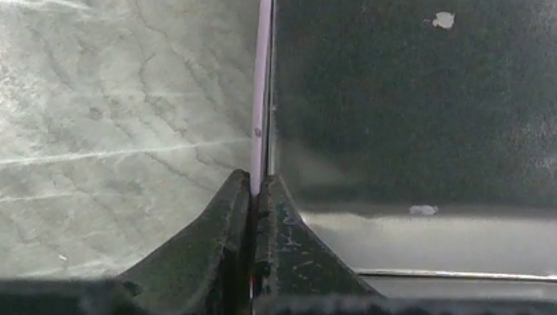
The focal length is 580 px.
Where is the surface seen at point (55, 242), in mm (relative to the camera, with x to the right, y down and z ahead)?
(-67, 25, 175)

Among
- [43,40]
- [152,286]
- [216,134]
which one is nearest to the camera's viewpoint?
[152,286]

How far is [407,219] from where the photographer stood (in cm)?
18.5

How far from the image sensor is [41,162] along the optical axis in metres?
0.164

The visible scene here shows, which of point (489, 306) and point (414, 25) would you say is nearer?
point (489, 306)

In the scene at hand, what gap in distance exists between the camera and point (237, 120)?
171 millimetres

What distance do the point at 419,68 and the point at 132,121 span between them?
85 mm

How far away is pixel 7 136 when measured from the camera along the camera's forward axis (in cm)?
15.9

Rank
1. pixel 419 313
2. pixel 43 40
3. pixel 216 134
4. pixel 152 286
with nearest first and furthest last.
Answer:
pixel 419 313 → pixel 152 286 → pixel 43 40 → pixel 216 134

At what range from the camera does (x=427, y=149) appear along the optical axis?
178 mm

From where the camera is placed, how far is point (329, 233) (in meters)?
0.184

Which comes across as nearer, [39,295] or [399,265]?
[39,295]

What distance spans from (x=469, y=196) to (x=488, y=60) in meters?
0.044

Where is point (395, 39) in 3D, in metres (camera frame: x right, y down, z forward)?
(0.034, -0.034, 0.164)

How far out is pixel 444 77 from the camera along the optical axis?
6.68 inches

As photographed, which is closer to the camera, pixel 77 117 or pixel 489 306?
pixel 489 306

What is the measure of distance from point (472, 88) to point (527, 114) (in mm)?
20

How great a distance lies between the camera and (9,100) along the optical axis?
15.5cm

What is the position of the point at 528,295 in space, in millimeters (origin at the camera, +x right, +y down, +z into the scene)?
(80, 44, 186)

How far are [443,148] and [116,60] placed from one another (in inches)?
3.97

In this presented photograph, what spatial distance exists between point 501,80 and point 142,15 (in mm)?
107

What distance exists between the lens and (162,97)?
6.44 inches
